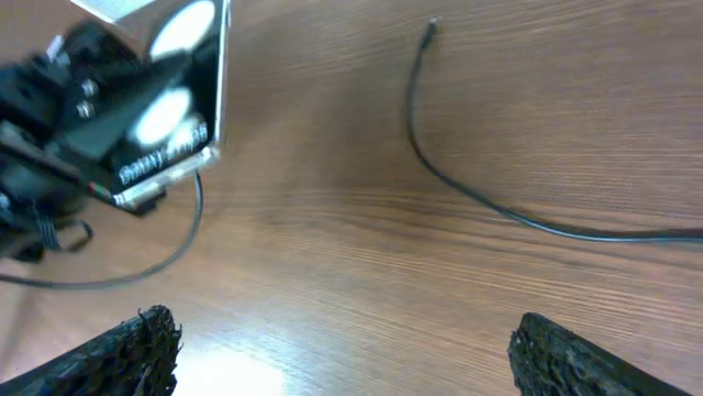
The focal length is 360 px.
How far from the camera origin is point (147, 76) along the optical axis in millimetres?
203

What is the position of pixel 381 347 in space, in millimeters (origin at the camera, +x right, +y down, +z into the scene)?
(27, 119, 282)

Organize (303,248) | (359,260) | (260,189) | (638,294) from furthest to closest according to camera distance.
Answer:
(260,189)
(303,248)
(359,260)
(638,294)

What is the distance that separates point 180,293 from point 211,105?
0.344m

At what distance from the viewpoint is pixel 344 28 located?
404mm

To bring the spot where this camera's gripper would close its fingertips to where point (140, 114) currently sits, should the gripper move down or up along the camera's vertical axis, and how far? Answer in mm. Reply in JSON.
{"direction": "up", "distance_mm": 81}

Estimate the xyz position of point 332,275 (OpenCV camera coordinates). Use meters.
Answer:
(-0.015, 0.072, 0.325)

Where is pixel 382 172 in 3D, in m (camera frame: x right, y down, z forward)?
(0.031, -0.022, 0.324)

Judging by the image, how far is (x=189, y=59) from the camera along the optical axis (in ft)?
0.657

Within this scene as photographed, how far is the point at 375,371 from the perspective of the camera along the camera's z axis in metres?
0.280

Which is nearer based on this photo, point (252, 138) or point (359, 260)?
point (359, 260)

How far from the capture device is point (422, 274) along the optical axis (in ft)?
0.915

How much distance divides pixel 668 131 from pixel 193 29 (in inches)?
11.75

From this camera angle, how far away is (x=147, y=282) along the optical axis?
1.603 feet

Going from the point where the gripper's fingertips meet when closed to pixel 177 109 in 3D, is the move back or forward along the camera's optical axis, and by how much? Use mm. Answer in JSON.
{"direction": "forward", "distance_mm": 92}

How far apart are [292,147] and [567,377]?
0.354 m

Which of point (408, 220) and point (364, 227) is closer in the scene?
point (408, 220)

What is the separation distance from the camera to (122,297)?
1.688 ft

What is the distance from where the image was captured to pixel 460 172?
283 millimetres

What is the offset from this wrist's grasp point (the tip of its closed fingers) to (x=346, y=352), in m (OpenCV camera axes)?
(-0.001, 0.096, 0.203)

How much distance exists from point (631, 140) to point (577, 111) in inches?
1.50

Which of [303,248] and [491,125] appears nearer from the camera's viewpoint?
[491,125]

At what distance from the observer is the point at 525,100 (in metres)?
0.270

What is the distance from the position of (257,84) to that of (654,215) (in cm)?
42.7

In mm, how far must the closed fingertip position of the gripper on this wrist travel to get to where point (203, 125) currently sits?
125

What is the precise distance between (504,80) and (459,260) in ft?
0.482

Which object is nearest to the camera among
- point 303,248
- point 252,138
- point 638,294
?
point 638,294
